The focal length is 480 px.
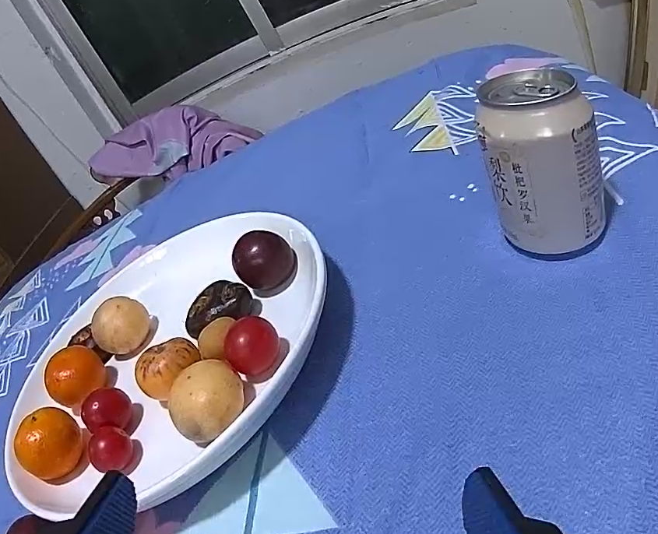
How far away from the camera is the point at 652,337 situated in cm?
18.0

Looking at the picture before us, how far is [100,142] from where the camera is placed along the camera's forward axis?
137.4 cm

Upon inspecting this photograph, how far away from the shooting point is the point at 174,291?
1.215ft

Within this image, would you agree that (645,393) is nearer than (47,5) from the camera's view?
Yes

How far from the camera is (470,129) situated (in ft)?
1.30

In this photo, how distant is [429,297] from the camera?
261 millimetres

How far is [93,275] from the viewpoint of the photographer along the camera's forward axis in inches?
20.38

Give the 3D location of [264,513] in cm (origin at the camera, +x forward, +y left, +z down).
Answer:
(19.4, 2.9, 11.0)

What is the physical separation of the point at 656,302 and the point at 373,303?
0.515 ft

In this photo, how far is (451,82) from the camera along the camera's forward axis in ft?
1.57

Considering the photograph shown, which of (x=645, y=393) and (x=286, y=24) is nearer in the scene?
(x=645, y=393)

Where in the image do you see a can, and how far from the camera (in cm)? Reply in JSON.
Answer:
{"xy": [542, 163], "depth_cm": 21.0}

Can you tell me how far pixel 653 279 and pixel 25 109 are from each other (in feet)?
5.37

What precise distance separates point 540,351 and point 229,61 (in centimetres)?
141.3

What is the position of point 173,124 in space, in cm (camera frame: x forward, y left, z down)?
(108.3, 36.6, -35.5)

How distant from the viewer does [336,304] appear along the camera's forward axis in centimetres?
29.0

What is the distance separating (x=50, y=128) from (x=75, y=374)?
1.36 metres
